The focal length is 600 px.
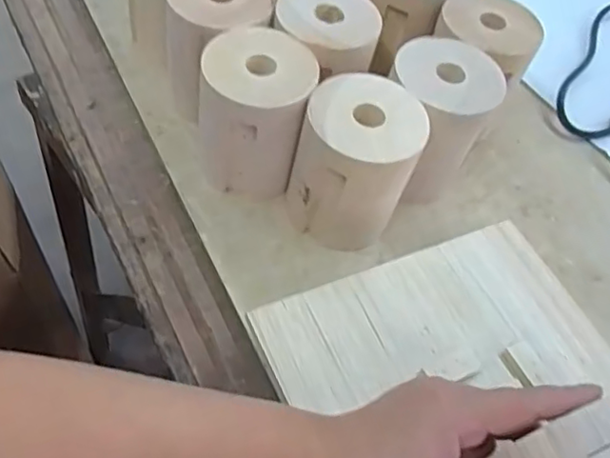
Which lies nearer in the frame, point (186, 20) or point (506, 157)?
point (186, 20)

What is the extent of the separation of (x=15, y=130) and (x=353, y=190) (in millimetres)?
1150

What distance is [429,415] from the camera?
0.286 m

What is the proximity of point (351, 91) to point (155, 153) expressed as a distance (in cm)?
17.8

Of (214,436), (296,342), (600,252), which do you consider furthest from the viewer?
(600,252)

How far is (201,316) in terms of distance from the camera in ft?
1.357

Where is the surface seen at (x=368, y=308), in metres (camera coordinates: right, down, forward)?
(0.041, 0.051, 0.397)

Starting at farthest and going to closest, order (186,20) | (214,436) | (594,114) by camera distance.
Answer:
(594,114) → (186,20) → (214,436)

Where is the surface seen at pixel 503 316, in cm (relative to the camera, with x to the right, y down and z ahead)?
(12.9, 5.7, 40.4)

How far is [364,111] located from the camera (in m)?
0.392

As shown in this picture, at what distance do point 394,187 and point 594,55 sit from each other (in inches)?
13.07

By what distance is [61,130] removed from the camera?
534mm

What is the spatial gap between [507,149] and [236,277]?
0.267 meters

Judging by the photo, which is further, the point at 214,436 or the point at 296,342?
the point at 296,342

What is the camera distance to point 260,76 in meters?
0.399

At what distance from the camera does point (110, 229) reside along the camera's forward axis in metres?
0.478

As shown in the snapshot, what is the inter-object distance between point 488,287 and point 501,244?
1.61 inches

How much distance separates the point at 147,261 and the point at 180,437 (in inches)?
7.36

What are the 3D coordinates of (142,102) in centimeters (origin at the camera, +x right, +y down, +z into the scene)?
(-13.6, -10.5, 49.2)

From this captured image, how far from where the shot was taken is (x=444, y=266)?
1.376 feet

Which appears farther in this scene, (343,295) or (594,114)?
(594,114)

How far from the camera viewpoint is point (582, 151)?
0.547 m

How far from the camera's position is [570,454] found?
0.271 meters
